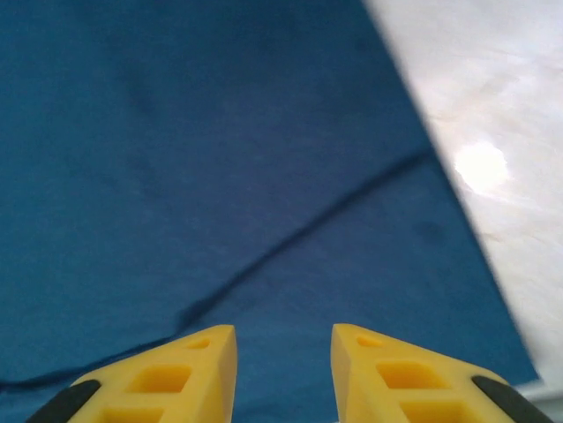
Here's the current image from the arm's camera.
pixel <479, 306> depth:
0.178 metres
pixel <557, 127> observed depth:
0.136 metres
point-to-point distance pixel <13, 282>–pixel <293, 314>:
0.184 metres
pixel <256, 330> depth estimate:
0.205 metres
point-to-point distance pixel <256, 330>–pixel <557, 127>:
0.175 metres
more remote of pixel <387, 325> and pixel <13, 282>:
pixel <13, 282>
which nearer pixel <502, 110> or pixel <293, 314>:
pixel <502, 110>
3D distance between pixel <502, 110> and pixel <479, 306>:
0.099 metres
